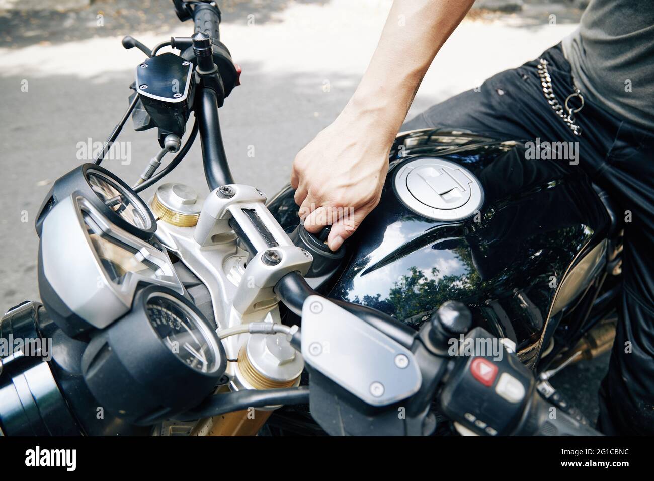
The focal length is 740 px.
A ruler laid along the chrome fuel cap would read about 10.9 centimetres.
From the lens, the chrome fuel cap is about 88.4 centimetres away.
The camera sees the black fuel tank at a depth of 86.0 centimetres.
